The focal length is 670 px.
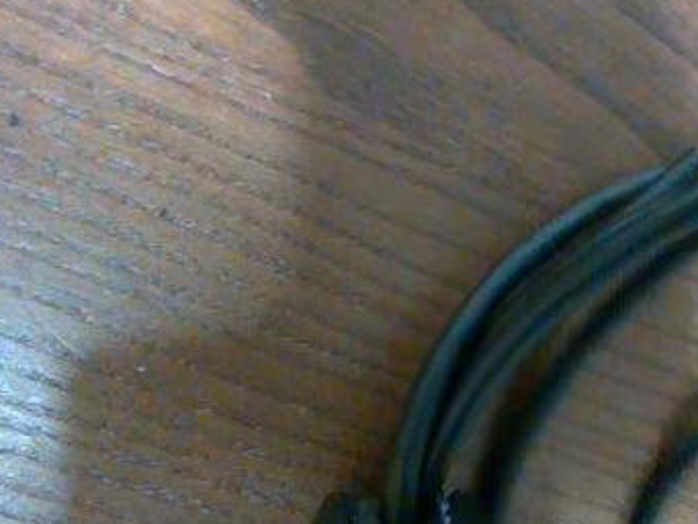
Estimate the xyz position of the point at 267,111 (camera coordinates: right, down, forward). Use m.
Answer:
(-0.011, -0.021, 0.094)

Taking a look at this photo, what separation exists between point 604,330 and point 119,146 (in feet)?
0.253

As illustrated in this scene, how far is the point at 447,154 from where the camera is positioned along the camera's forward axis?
9.9 centimetres

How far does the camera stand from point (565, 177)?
103 millimetres

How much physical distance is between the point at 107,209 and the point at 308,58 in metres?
0.034

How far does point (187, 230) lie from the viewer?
9.2 cm

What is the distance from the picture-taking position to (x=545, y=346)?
10.2cm

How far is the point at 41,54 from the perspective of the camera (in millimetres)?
88

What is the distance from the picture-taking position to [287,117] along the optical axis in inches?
3.72

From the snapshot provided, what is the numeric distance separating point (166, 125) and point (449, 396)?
0.055 meters

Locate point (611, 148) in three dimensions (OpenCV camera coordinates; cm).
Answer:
(4.2, -1.8, 10.5)

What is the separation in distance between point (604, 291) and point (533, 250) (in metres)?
0.015

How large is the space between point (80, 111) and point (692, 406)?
10.5 cm

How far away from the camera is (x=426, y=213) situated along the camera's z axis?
0.324 ft

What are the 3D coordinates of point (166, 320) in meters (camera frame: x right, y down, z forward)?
(-0.024, 0.008, 0.092)

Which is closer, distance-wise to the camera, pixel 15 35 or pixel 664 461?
pixel 15 35

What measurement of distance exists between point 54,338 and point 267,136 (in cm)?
3.9

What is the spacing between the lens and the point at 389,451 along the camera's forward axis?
9.8cm

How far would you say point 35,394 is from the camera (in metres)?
0.089
